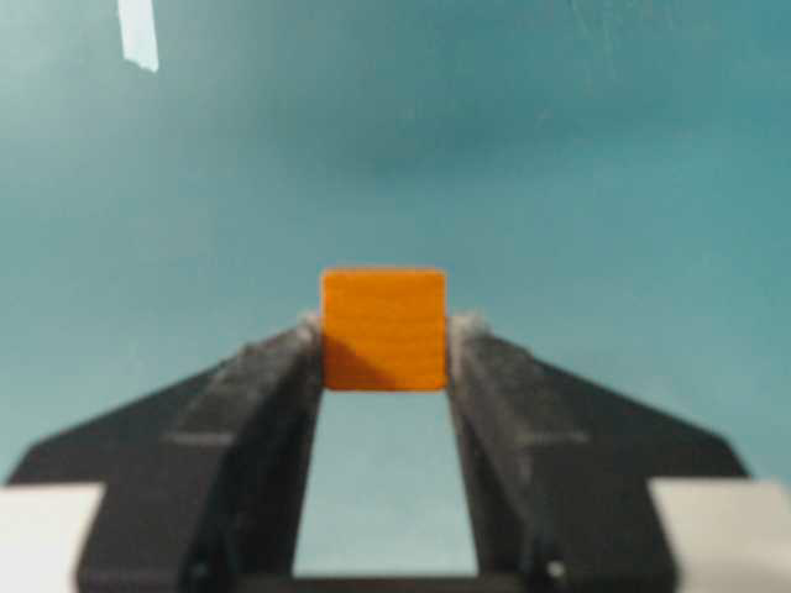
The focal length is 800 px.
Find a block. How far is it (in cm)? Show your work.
Location: (384, 329)
Opposite edges: (321, 330), (446, 330)
Size in pixels = 446 - 321 = 125 px
Real size: about 2.4 cm
Distance from the camera = focal length * real size / size in pixels = 800 * 2.4 / 125 = 15.4 cm
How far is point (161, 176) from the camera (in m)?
0.287
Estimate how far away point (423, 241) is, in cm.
28.7
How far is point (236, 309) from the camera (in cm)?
28.8
